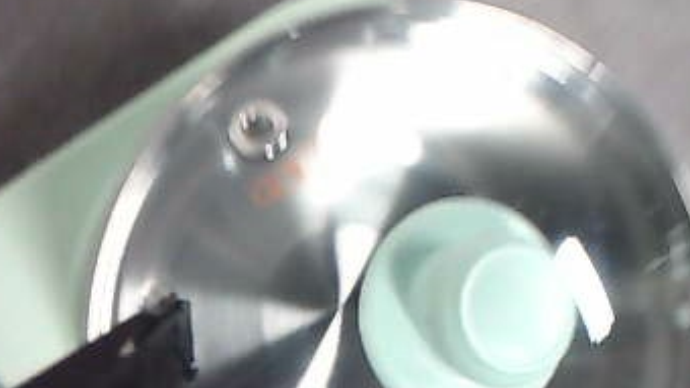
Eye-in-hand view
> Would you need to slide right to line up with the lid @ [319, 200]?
no
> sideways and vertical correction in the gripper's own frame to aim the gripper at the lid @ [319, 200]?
It's 3.6 cm left and 2.5 cm down in the gripper's frame.
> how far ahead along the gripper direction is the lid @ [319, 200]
Around 8.5 cm forward.
